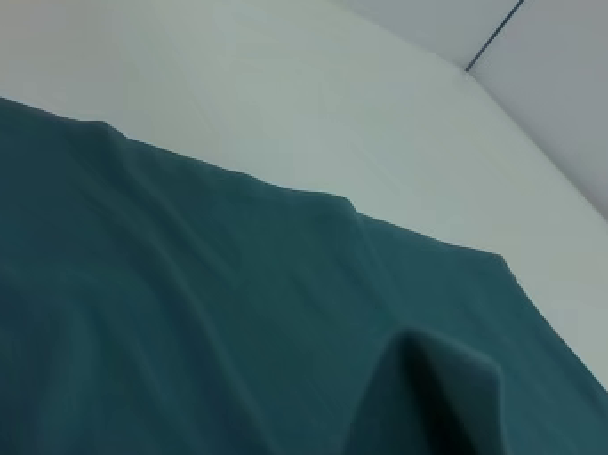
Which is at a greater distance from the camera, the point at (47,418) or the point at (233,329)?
point at (233,329)
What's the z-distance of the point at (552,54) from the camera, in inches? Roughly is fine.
49
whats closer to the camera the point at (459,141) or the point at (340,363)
point at (340,363)
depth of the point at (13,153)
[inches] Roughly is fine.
19
